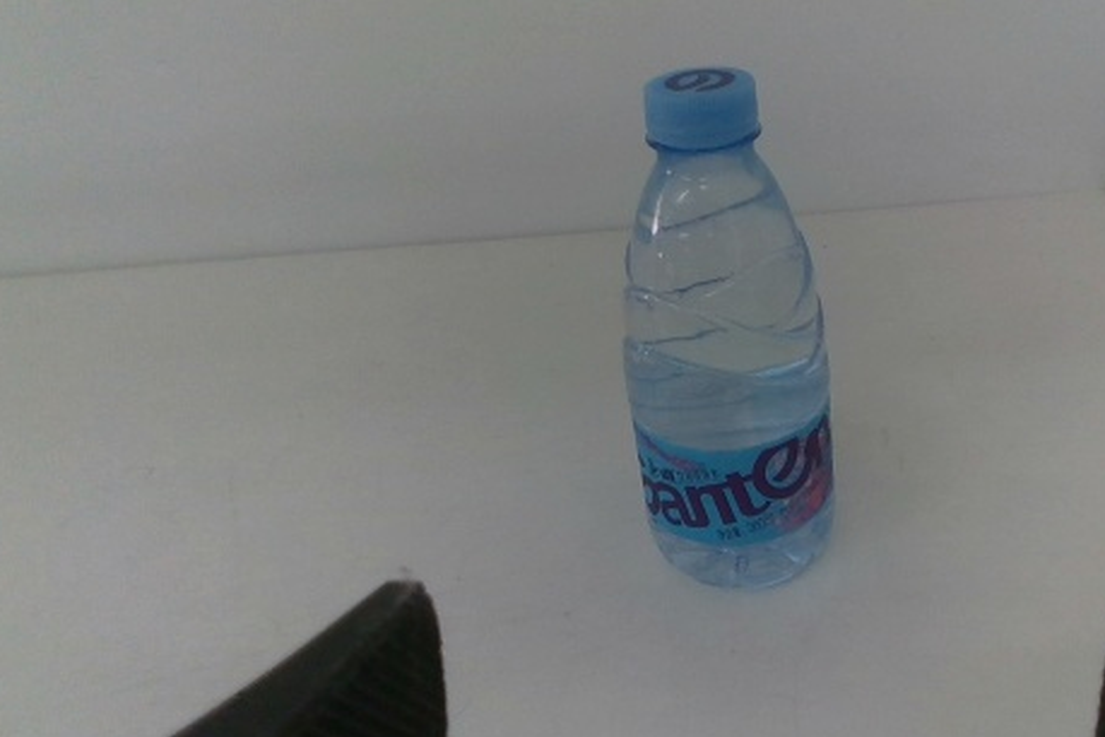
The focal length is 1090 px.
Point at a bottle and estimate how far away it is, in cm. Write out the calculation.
Pixel: (723, 309)
Opposite edges: (710, 67), (737, 587)
Size in pixels = sqrt((737 - 710)^2 + (587 - 67)^2) = 521 px
Physical size: about 16.5 cm
Depth = focal length * physical size / size in pixels = 1090 * 16.5 / 521 = 34.5 cm
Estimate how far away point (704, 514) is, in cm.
34.5
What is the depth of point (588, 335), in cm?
52.9
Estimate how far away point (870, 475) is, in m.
0.42
